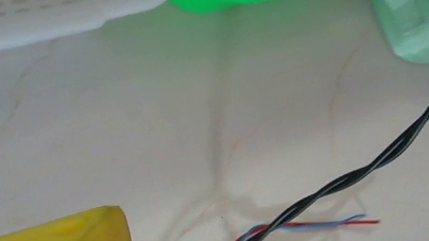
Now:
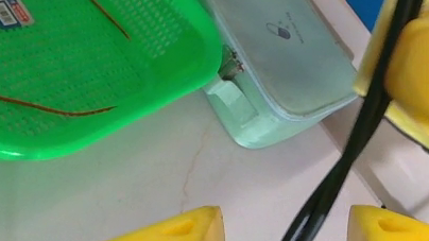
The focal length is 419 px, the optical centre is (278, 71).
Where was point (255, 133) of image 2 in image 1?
[417, 43]
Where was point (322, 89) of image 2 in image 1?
out of view
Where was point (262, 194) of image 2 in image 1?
[412, 109]
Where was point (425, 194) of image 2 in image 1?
out of view
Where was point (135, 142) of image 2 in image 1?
[298, 26]
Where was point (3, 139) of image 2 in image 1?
out of view
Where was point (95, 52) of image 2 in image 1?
out of view
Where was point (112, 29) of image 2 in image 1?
out of view
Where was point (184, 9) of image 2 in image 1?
out of view
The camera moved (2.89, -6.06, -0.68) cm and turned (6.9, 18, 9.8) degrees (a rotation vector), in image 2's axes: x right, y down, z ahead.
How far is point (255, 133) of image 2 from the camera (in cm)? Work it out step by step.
Same point in image 1: (417, 43)
Lens distortion: small
Without the rotation = (417, 43) rotated by (-6.9, -18, -9.8) degrees = (279, 83)
Parallax in y = 83 − 133 = -50 px
Pixels from centre = 83 − 71 = 12 px
Depth = (focal length × move down − pixels from centre × move ahead) / parallax = (419 × (-6.06) − 12 × (-0.68)) / (-50) = (-2539.14 − (-8.16)) / (-50) = -2530.98 / (-50) = 50.6 cm
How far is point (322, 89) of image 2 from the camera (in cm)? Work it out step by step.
Same point in image 1: out of view, so can't triangulate
Depth by eye ≈ 55.1 cm
